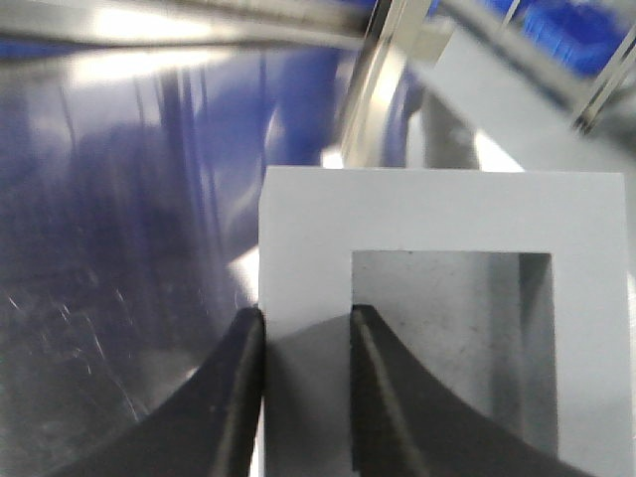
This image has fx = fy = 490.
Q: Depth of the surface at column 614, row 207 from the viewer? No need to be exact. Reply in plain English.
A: That's 102 mm.
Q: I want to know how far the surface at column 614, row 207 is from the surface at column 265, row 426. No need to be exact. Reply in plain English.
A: Around 85 mm, point to point.
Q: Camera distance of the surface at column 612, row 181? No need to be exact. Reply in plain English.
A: Depth: 103 mm.
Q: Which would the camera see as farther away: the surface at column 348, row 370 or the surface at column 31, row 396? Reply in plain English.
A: It's the surface at column 31, row 396.
